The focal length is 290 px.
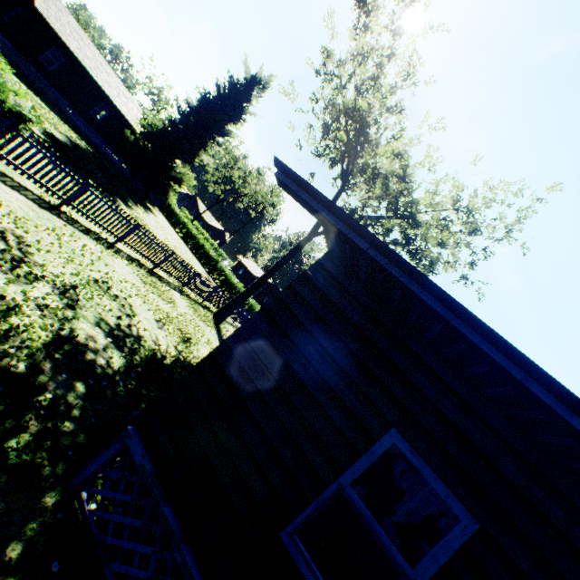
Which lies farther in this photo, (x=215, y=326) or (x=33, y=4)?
(x=33, y=4)

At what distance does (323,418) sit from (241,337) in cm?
143

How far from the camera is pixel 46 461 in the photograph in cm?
364

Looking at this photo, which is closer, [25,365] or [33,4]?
[25,365]

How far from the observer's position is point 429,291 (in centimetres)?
228

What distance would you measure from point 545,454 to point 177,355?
901cm

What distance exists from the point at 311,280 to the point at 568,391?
2675 mm

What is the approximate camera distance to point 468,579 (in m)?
2.53

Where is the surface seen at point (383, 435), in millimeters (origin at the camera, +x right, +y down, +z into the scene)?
(993, 1540, 3070)

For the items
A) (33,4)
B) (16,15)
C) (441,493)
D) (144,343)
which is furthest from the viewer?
(16,15)

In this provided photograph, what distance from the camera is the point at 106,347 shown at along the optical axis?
6457mm

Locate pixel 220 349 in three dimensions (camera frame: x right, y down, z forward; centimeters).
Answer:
(-92, 79, 385)

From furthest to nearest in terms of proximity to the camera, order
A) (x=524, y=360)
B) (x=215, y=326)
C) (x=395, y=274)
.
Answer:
(x=215, y=326), (x=395, y=274), (x=524, y=360)

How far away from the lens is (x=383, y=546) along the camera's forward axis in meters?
2.77

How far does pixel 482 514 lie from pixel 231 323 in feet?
67.9

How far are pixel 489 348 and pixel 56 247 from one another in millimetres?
9770

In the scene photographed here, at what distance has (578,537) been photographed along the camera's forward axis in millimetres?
2473

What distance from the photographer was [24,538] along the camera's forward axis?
9.59ft

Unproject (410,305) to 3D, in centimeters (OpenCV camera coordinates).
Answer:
(123, 16, 295)

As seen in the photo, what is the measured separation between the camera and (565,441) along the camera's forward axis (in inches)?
91.4

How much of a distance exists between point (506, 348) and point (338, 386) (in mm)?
1795

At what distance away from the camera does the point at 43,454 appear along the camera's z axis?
3.64m

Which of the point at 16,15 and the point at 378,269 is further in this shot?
the point at 16,15
